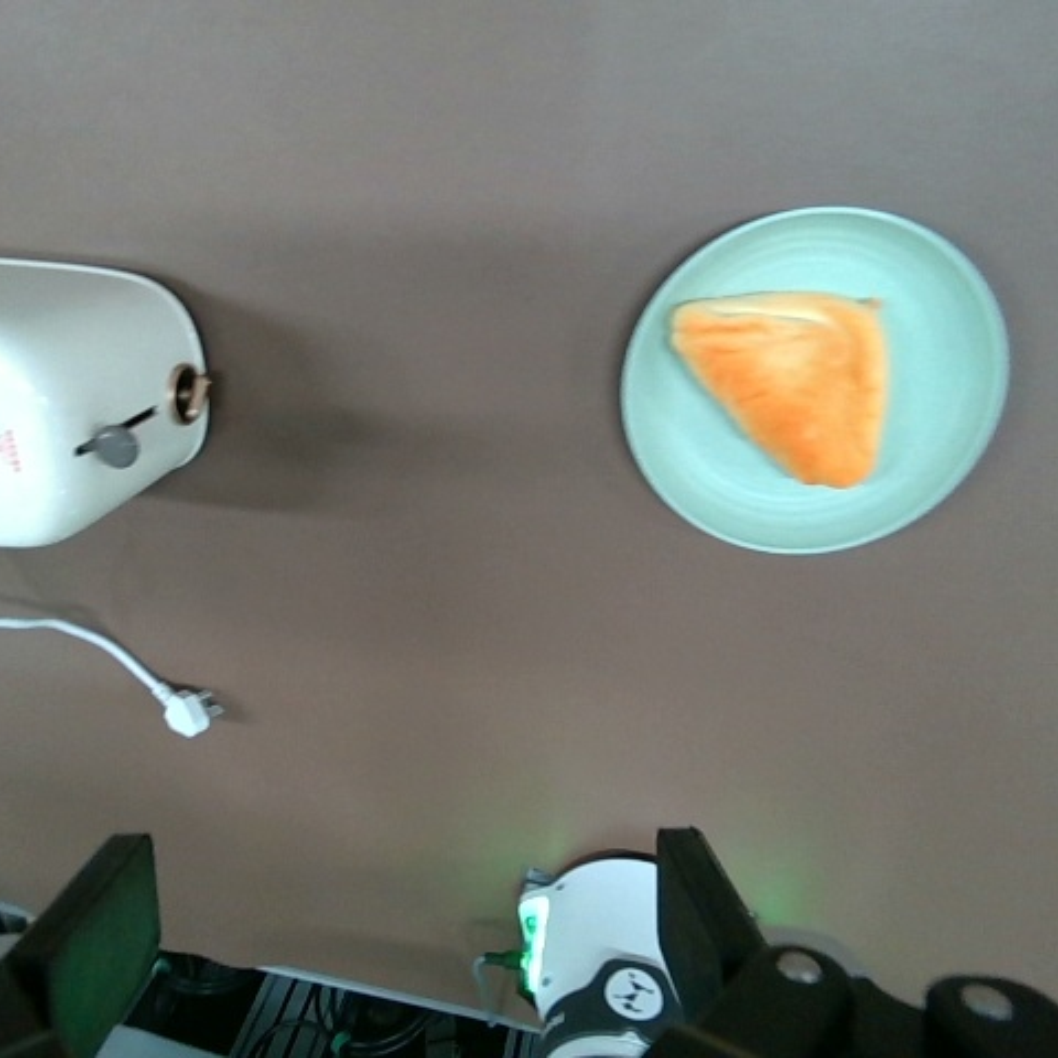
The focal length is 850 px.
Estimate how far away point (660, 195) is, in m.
0.467
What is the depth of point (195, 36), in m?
0.484
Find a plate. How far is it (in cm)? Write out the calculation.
Pixel: (940, 314)
Endpoints: (622, 380), (1006, 380)
Apparent size = 1006 - 622 = 384 px
Actual size ~ 20.6 cm
Distance = focal length * actual size / apparent size = 850 * 20.6 / 384 = 45.6 cm
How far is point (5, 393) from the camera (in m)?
0.422
